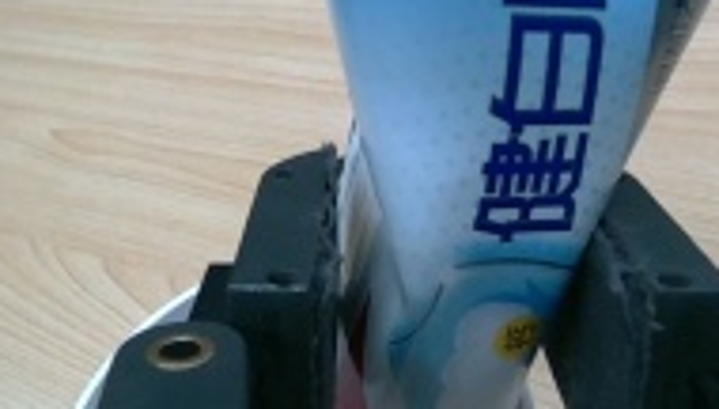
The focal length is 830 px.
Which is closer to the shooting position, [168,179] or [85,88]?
[168,179]

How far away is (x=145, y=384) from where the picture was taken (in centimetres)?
6.7

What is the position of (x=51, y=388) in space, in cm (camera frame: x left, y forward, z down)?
(9.8, 26.5, 5.8)

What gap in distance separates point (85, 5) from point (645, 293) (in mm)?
414

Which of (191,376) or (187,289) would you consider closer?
(191,376)

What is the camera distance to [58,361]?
271mm

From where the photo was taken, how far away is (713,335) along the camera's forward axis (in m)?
0.07

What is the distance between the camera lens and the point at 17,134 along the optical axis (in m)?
0.36

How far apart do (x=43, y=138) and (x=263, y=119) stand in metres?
0.10

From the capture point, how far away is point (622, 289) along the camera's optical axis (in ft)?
0.25

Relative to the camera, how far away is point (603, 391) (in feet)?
0.27

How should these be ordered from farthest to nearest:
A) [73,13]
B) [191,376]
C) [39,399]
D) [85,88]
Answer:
[73,13], [85,88], [39,399], [191,376]

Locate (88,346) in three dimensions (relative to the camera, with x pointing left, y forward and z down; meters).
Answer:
(0.088, 0.272, 0.046)

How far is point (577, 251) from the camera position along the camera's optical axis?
0.267 ft

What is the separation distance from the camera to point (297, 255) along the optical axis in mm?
79

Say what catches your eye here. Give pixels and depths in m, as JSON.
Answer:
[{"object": "blue toothpaste tube", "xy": [516, 35], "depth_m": 0.068}]

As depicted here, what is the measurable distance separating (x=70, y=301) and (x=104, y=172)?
66mm

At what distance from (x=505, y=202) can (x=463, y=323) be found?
1.4cm
